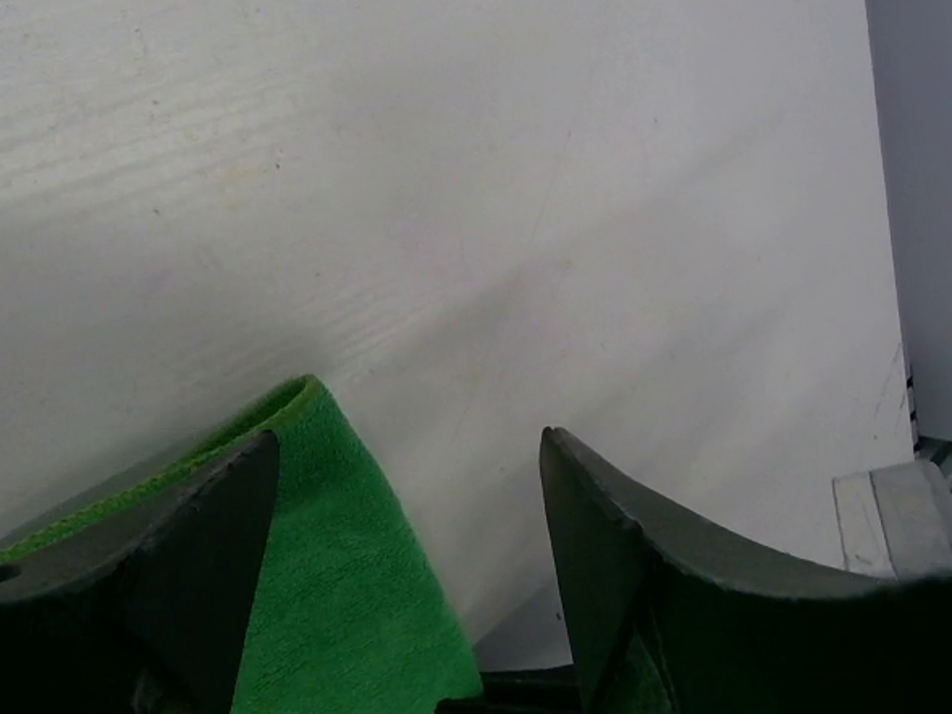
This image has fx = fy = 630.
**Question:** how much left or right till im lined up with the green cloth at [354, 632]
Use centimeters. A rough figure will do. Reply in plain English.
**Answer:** Seen from the wrist camera, the green cloth at [354, 632] is offset from the fingertips by 2 centimeters to the left.

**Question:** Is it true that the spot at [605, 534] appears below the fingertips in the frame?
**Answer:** Yes.

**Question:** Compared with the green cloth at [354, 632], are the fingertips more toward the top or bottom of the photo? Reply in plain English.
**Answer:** The fingertips are nearer the top of the photo than the green cloth at [354, 632].

